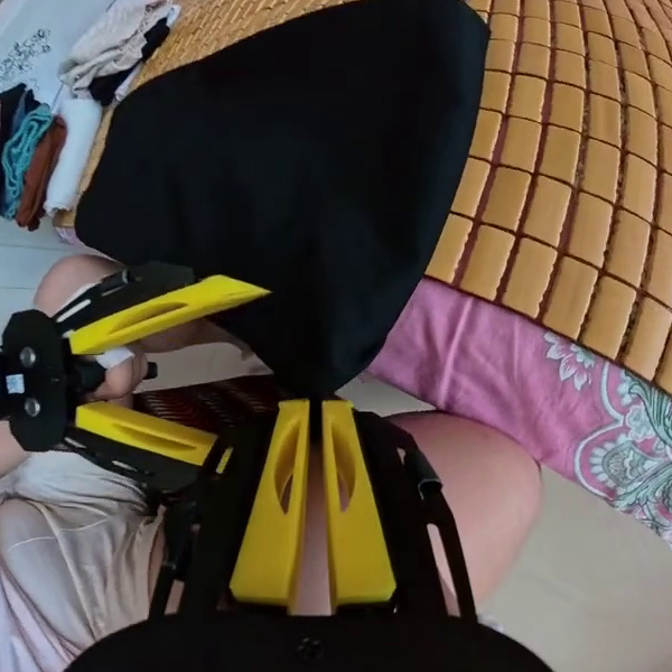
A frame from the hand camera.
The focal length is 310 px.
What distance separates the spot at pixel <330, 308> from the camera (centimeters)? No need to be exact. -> Maybe 20 centimeters.
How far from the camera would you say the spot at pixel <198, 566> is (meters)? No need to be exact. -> It's 0.05 meters away.
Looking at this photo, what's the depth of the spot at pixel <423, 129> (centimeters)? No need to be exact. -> Looks like 17 centimeters.
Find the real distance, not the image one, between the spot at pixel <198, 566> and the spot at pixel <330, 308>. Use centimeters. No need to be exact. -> I'd say 17 centimeters.
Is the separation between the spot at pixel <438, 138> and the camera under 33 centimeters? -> Yes
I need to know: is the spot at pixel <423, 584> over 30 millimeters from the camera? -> Yes
